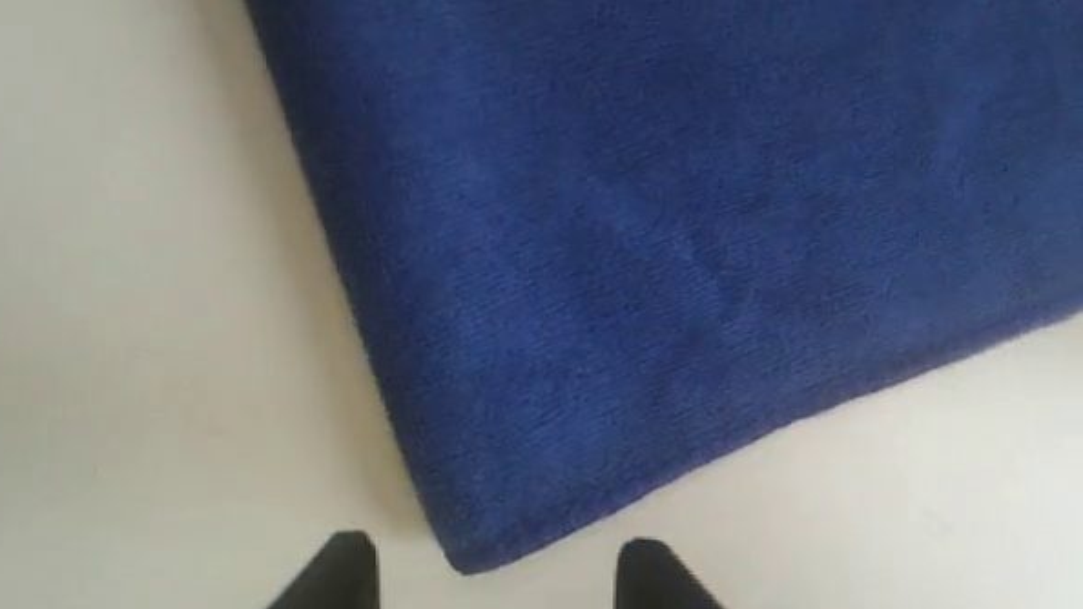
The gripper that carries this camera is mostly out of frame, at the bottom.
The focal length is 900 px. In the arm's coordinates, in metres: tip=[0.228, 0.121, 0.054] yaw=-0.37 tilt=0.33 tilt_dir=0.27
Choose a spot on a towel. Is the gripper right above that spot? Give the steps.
Towel: pixel (682, 239)
Going straight down, the gripper lands at: (436, 519)
Error right in the image ≈ 0.047 m
Error up in the image ≈ 0.047 m
Image right, in the arm's axes = (cos(yaw), sin(yaw)) = (cos(-0.37), sin(-0.37)) = (0.932, -0.362)
Image up, in the arm's axes = (-sin(yaw), cos(yaw)) = (0.362, 0.932)
Move = error right × image right + error up × image up = 0.047 × (0.932, -0.362) + 0.047 × (0.362, 0.932) = (0.061, 0.027) m
Goal = tip + move = (0.228, 0.121) + (0.061, 0.027) = (0.289, 0.148) m
Distance to move = √(0.061² + 0.027²) = 0.067 m
Lined up (within 0.02 m)? 0.067 ≥ 0.02, so no
